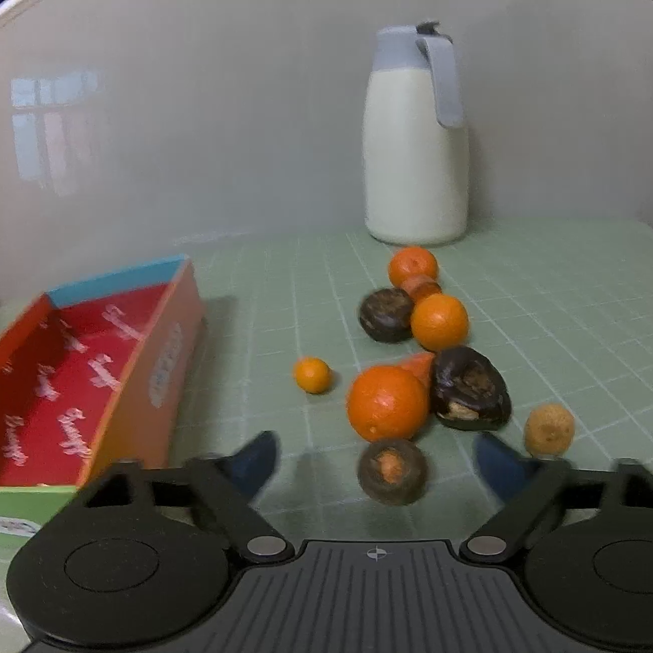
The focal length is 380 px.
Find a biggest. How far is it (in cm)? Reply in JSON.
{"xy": [388, 402], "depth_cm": 16.4}
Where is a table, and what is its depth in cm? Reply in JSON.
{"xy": [603, 312], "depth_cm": 28.5}
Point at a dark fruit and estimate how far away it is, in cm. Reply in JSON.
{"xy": [392, 471], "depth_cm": 14.1}
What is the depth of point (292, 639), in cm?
3.9
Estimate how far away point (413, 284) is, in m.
0.275
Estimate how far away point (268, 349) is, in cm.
25.6
